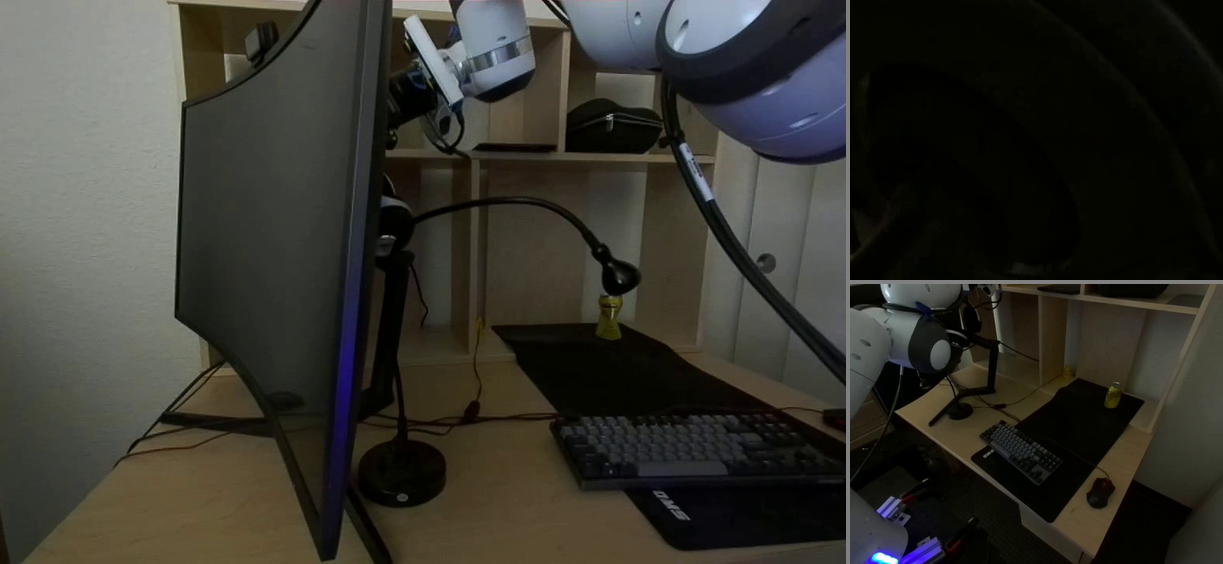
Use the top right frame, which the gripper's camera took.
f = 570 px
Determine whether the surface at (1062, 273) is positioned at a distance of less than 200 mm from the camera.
No.
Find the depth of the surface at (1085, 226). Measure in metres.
0.233
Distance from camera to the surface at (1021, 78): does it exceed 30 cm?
No.
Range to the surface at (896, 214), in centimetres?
23.6
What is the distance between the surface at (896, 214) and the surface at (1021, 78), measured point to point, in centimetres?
7.8
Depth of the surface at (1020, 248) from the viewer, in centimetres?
24.7
